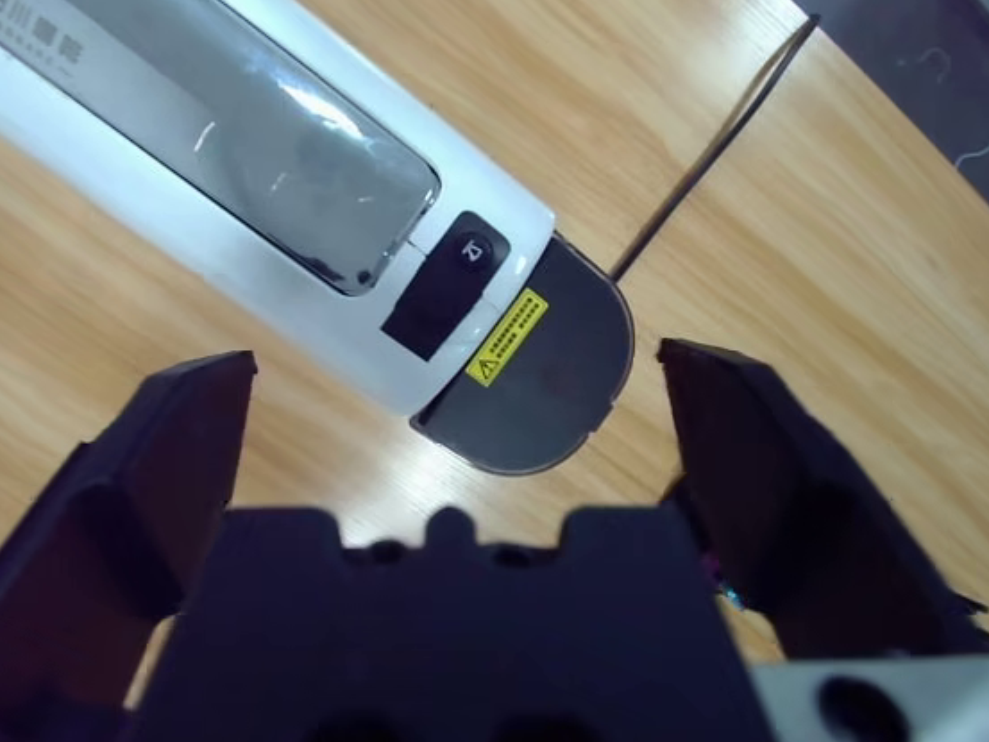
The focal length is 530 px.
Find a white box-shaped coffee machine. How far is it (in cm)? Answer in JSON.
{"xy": [217, 160], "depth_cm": 16.2}
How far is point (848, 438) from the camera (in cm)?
44.4
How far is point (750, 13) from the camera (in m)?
0.400
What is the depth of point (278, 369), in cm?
38.2
